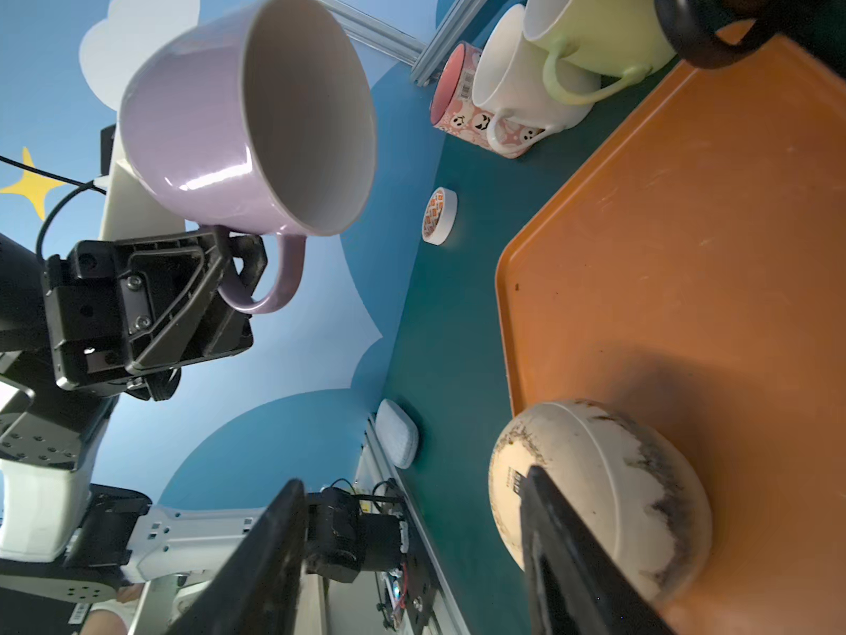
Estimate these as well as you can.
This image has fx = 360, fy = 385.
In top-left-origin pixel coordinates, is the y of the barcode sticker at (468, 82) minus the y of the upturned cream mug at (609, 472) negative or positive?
negative
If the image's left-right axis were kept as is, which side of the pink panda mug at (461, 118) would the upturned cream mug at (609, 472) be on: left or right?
right
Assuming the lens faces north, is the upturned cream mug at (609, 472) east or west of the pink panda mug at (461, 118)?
east
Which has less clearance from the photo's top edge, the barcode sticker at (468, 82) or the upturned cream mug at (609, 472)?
the barcode sticker
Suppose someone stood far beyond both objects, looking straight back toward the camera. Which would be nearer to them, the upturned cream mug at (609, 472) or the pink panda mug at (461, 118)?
the pink panda mug
